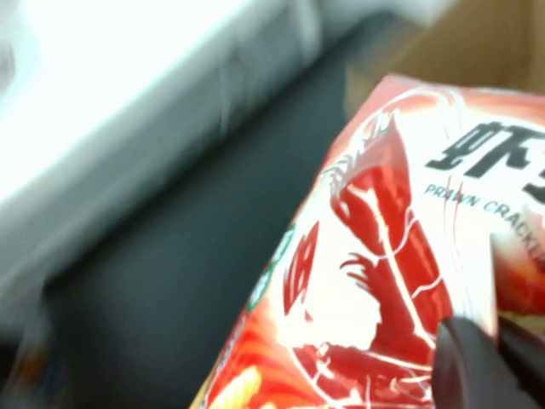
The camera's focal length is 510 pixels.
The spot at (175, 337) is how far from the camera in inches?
Depth: 19.8 inches.
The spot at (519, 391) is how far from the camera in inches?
Depth: 3.3 inches.
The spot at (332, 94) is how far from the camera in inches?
Depth: 23.7 inches.
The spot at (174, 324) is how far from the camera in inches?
Depth: 20.1 inches.
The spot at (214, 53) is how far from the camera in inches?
Depth: 25.1 inches.
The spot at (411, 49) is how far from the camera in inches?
Depth: 18.5 inches.
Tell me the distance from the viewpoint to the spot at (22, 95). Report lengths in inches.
Its depth is about 22.6 inches.
